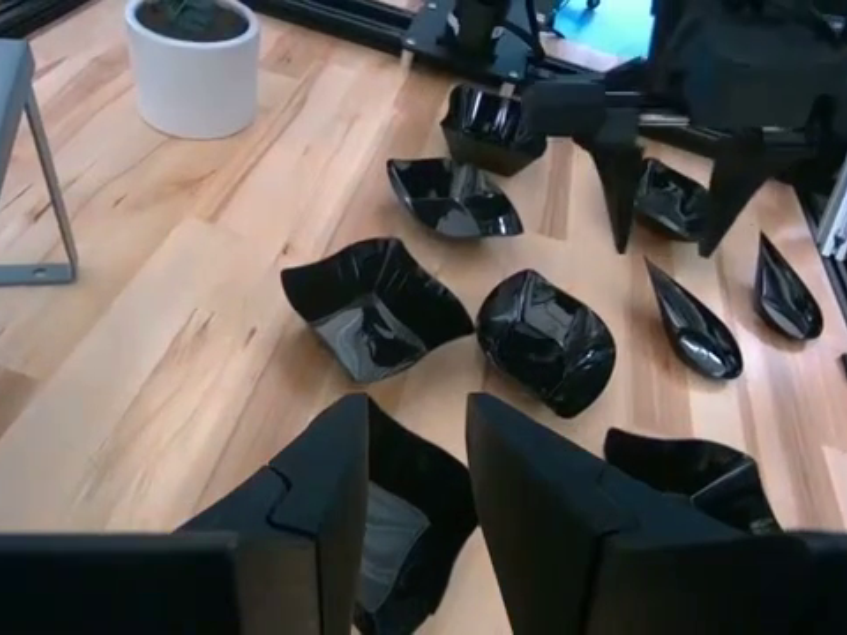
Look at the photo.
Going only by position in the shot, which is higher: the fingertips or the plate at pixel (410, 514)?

The fingertips

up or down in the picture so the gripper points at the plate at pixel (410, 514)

Down

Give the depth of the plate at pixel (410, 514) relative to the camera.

Approximately 0.263 m

